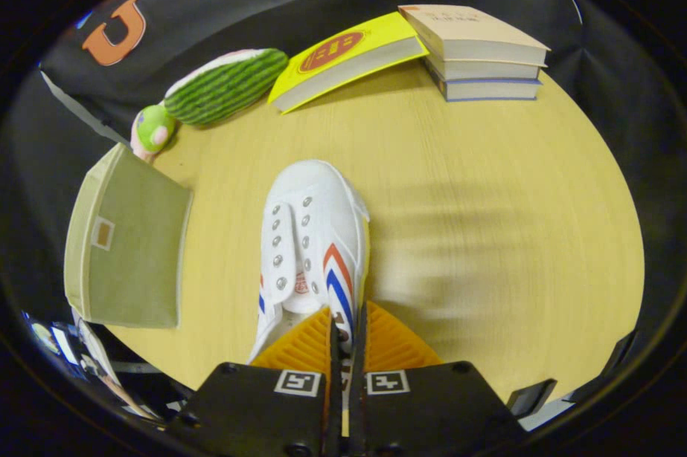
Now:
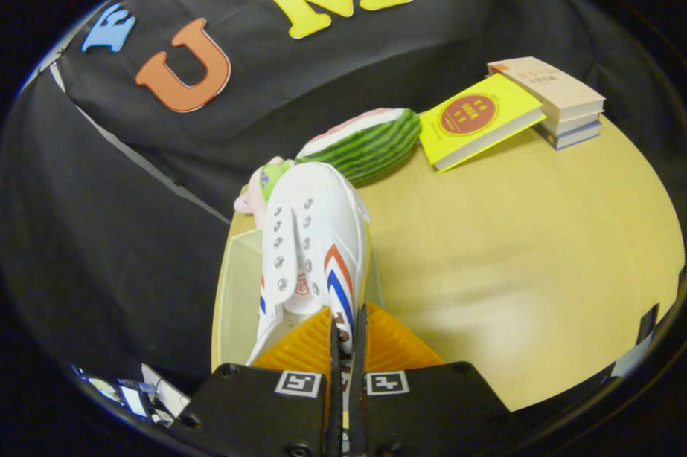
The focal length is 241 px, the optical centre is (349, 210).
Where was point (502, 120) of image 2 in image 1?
[355, 52]
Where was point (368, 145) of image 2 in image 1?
[206, 85]
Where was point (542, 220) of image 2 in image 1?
[366, 183]
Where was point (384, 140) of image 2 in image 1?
[223, 80]
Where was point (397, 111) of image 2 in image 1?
[256, 52]
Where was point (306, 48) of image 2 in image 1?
[211, 3]
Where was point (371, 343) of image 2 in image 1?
on the gripper
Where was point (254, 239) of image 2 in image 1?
[103, 176]
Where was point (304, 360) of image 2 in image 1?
on the gripper
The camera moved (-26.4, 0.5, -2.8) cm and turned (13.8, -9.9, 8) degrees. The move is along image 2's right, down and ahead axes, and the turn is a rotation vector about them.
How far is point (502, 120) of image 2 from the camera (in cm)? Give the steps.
Same point in image 1: (355, 52)
Lens distortion: too large to triangulate
Depth ≈ 36.0 cm
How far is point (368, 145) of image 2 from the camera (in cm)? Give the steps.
Same point in image 1: (206, 85)
Lens distortion: too large to triangulate
Depth ≈ 43.8 cm
